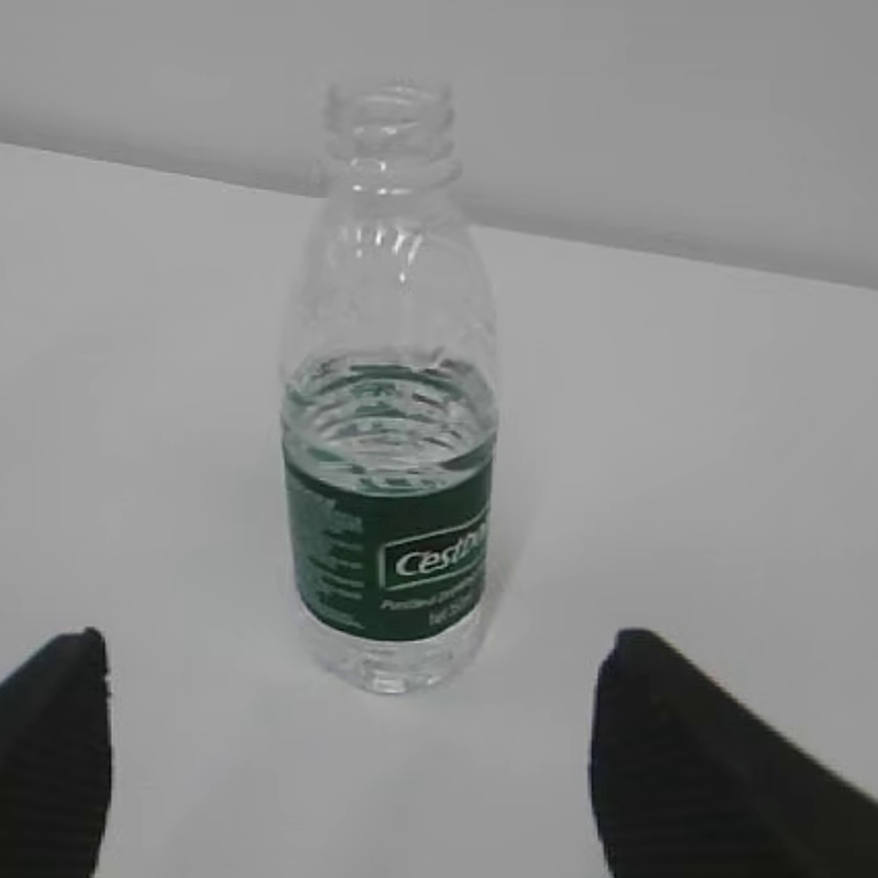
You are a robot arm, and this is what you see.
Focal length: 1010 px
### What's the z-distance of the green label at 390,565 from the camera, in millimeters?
Around 274 mm

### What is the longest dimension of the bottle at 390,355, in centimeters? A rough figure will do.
Around 17 cm

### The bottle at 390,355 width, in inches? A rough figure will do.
Around 2 in

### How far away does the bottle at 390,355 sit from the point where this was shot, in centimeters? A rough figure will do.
Around 25 cm

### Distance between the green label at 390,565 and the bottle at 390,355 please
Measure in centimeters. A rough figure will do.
Around 6 cm

